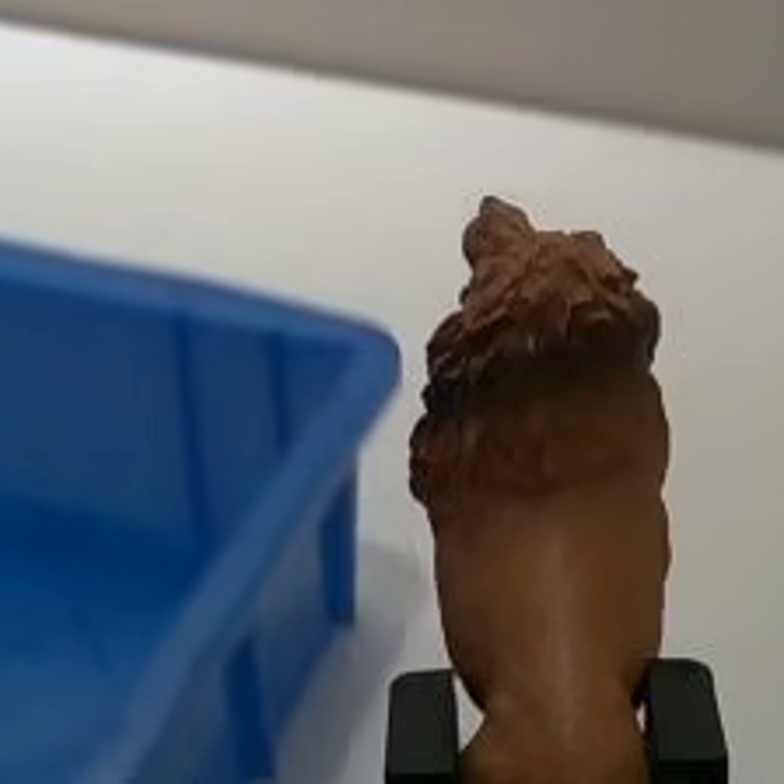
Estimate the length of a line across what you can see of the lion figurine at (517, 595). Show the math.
Actual size: about 2.7 cm
Endpoints: (439, 595), (663, 595)
Size in the image = 663 - 439 = 224 px
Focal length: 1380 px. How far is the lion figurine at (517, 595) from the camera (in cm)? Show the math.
Depth = focal length * actual size / size in the image = 1380 * 2.7 / 224 = 16.6 cm
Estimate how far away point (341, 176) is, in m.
0.503
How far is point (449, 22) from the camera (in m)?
0.554
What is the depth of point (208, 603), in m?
0.236
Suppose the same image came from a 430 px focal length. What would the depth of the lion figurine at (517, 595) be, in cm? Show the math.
Depth = focal length * actual size / size in the image = 430 * 2.7 / 224 = 5.2 cm
